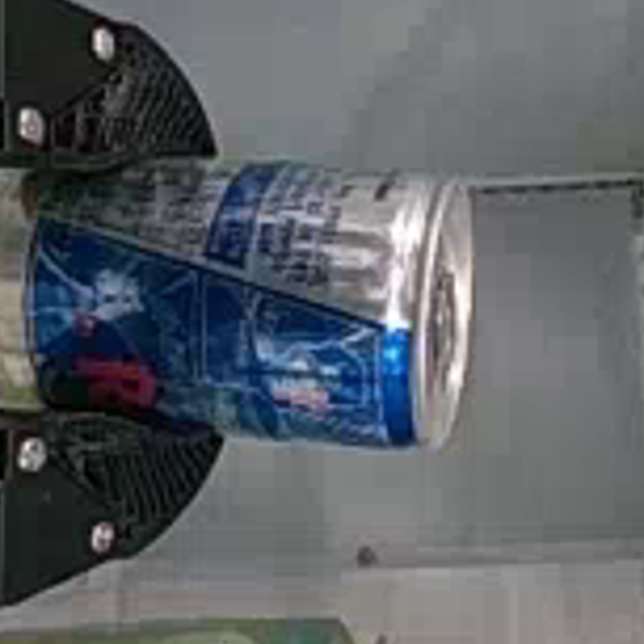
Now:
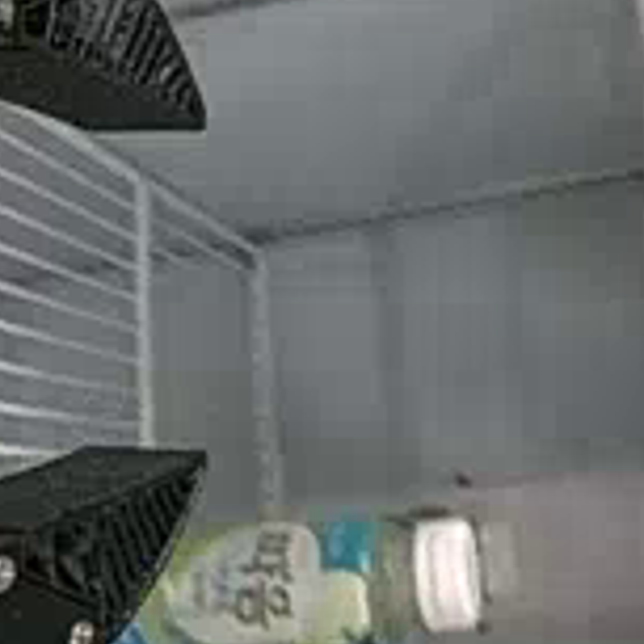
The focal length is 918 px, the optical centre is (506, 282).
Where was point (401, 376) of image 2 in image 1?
hidden
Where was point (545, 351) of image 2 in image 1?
[486, 397]
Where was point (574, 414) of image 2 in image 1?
[516, 482]
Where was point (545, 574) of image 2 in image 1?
out of view
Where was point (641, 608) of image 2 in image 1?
out of view
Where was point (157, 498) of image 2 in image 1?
on the gripper
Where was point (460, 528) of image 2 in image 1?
out of view
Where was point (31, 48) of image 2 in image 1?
on the gripper
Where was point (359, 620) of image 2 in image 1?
out of view
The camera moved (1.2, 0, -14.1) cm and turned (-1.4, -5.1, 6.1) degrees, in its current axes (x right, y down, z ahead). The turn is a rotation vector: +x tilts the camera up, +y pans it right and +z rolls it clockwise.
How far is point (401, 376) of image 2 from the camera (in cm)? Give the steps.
Match in image 1: hidden, so can't triangulate
Depth ≈ 63.4 cm
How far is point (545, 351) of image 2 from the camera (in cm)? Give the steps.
Match in image 1: (486, 397)
Lens distortion: small
Without the rotation = (486, 397) rotated by (1.4, 5.1, -6.1) degrees = (579, 372)
Parallax in x = 579 - 545 = 34 px
Pixels from centre = 579 - 506 = 73 px
Depth = (focal length × move right - pixels from centre × move ahead) / parallax = (918 × 1.2 - 73 × (-14.1)) / 34 = (1101.6 - (-1029.3)) / 34 = 2130.9 / 34 = 62.7 cm
